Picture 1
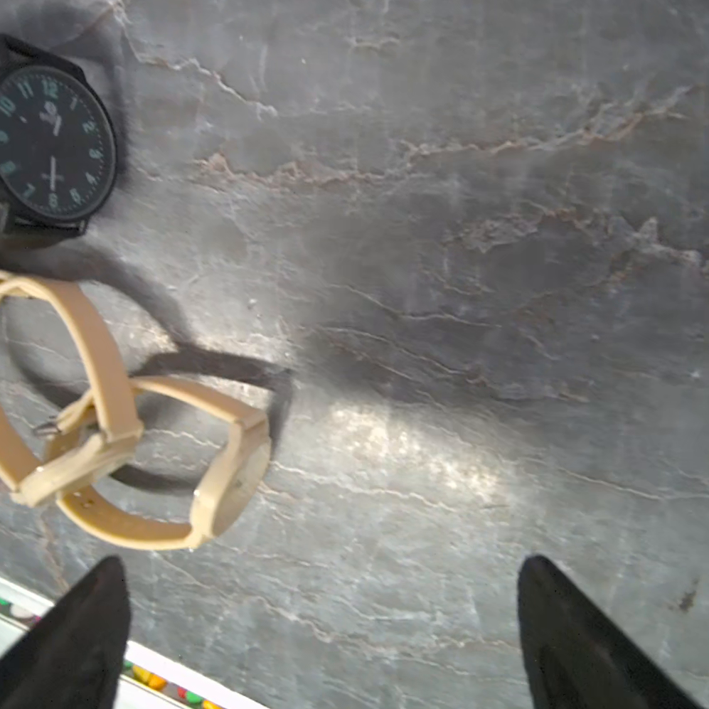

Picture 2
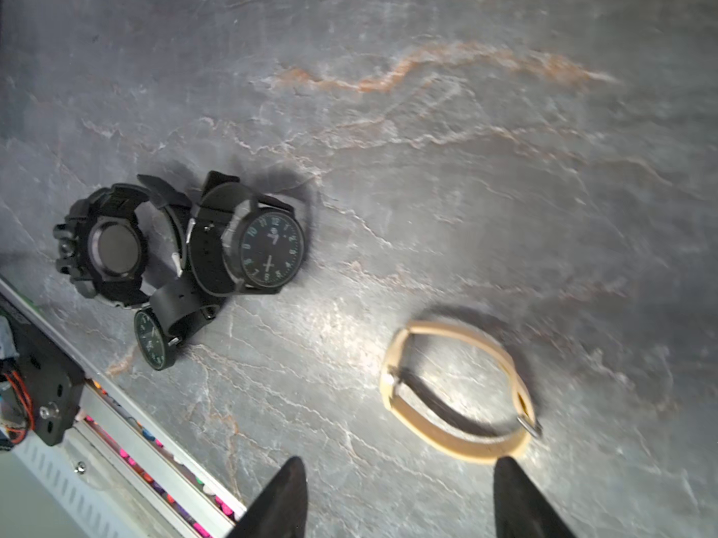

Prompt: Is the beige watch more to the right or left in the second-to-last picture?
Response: left

